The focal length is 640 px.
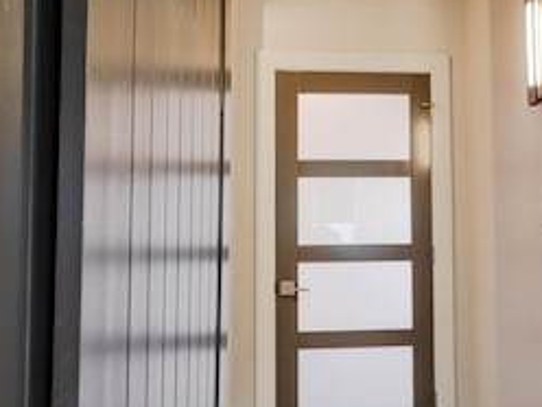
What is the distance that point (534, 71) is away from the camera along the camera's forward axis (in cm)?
216

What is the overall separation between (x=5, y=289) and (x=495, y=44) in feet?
8.03

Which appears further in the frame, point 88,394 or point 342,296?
point 342,296

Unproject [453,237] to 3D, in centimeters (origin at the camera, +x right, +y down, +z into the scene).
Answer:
(98, 18, 329)

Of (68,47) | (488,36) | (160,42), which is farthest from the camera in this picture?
(488,36)

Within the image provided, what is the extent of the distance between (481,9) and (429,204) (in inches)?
40.8

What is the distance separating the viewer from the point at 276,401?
11.0ft

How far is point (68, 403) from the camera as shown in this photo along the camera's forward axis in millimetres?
1041

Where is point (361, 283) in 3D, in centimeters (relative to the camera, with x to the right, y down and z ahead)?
(49, 42, 335)

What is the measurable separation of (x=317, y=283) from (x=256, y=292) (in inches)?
12.4

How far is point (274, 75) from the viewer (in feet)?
11.2

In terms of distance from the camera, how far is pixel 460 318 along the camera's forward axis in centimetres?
327

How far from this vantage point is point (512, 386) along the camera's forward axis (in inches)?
100

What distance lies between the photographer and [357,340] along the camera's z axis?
334 cm

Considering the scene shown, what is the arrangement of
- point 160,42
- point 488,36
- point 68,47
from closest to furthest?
point 68,47 < point 160,42 < point 488,36

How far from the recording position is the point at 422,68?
132 inches

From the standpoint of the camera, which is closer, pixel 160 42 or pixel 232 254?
pixel 160 42

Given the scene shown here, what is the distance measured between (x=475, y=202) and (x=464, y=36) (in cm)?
92

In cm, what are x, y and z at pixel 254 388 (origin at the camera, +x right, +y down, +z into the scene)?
(-6, 94, 336)

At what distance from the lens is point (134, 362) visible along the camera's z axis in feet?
4.24

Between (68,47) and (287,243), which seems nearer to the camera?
(68,47)

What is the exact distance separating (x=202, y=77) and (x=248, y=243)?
164 cm

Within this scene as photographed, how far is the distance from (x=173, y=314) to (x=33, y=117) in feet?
2.16
